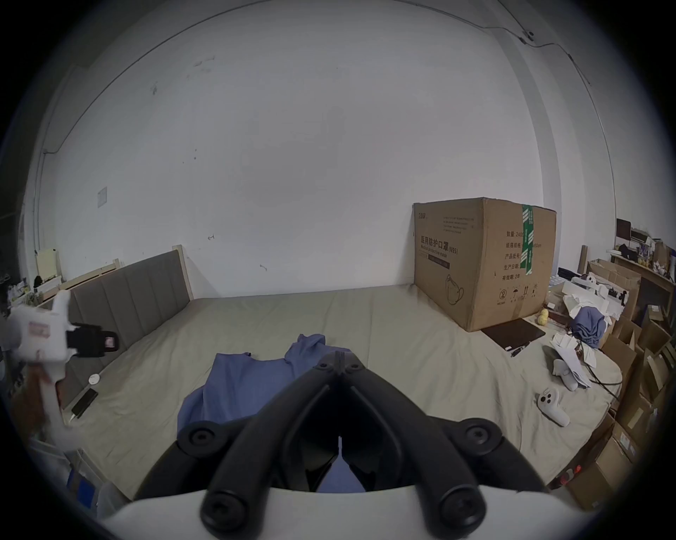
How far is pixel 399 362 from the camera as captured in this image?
54.2 cm

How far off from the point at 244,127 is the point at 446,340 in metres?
1.50

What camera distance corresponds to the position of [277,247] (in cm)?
113.7

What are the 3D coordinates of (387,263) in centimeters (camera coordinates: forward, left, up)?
(119.7, -30.7, 4.3)

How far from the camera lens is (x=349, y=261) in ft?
3.88

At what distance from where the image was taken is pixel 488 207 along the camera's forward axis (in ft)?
1.71

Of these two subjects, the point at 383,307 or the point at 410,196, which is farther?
the point at 410,196

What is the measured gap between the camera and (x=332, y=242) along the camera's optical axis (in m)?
1.15

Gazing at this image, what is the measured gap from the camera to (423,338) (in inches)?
25.32

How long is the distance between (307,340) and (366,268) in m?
0.67

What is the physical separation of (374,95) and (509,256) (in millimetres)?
1161

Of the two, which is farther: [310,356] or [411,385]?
[310,356]

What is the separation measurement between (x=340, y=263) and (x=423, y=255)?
0.48m

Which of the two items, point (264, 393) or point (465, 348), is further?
point (465, 348)

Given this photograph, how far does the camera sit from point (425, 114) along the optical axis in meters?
0.95

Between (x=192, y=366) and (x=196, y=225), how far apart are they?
92.4cm

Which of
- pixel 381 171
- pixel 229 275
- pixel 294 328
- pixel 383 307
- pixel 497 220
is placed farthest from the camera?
pixel 229 275

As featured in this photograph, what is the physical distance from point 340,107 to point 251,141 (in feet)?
1.84

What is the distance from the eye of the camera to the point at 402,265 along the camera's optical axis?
1.21 m

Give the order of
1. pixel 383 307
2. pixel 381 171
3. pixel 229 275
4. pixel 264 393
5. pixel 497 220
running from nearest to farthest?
pixel 264 393 → pixel 497 220 → pixel 383 307 → pixel 381 171 → pixel 229 275

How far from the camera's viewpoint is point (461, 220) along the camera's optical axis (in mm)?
660

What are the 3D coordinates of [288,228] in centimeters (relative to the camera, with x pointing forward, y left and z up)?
(111.2, 28.1, 24.3)

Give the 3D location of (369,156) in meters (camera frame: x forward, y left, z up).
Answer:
(1.027, -0.186, 0.655)
